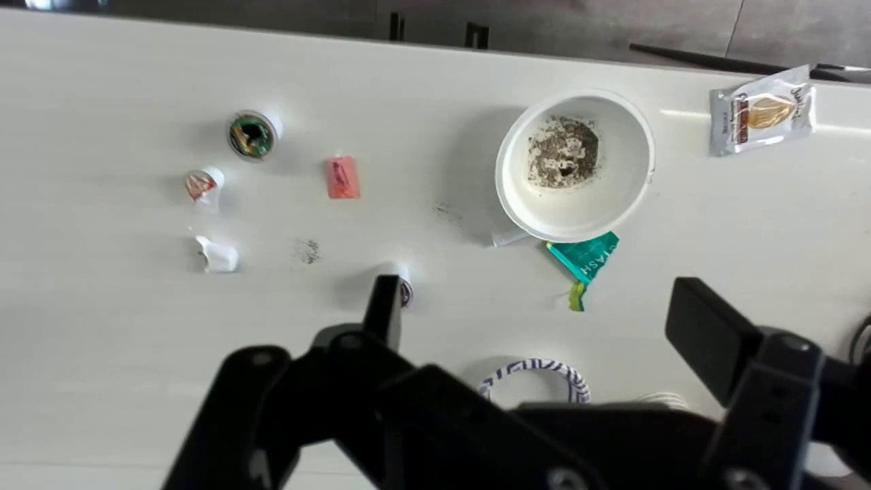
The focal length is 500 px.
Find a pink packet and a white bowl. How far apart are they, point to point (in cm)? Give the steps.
Pink packet: at (343, 186), depth ~ 53.0 cm
White bowl: at (569, 215), depth ~ 53.2 cm
Gap in the image plane ~ 24.3 cm
Depth gap = 53.2 - 53.0 = 0.2 cm
Distance = sqrt(gap in the image plane**2 + depth gap**2) = sqrt(24.3**2 + 0.2**2) = 24.3 cm
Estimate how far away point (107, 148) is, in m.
0.512
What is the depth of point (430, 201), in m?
0.548
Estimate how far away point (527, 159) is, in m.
0.526
